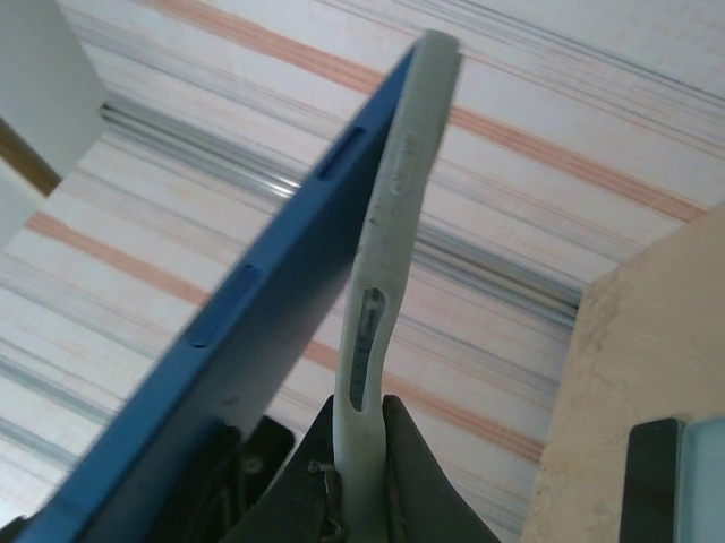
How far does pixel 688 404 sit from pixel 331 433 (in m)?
0.46

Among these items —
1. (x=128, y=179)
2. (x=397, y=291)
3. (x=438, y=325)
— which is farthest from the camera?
(x=128, y=179)

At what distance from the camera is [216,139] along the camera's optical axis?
32.31 inches

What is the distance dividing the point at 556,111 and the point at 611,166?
0.10 meters

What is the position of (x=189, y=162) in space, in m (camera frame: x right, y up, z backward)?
(-0.323, 0.203, -0.845)

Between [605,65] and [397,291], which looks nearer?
[397,291]

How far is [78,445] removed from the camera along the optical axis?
26.01 inches

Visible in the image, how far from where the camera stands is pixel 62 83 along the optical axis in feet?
2.50

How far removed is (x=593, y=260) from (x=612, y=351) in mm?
157

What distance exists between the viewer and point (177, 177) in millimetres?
838

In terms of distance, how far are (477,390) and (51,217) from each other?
80.1 centimetres

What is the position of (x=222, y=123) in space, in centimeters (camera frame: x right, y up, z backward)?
(-23.9, 25.2, -77.3)

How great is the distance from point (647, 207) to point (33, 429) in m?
0.90

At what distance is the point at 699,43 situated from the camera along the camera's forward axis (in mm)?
365

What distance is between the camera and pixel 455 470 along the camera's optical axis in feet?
2.23

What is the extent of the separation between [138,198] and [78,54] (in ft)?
0.84

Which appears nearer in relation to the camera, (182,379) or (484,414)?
(182,379)

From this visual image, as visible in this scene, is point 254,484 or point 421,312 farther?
point 421,312

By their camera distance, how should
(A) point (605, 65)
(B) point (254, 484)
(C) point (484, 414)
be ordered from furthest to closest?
(C) point (484, 414) → (A) point (605, 65) → (B) point (254, 484)

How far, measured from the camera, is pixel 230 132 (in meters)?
0.79

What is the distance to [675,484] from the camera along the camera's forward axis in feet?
1.21

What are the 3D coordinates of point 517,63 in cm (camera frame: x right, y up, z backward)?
(15.9, 20.8, -44.9)

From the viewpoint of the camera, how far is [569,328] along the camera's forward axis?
0.77 metres
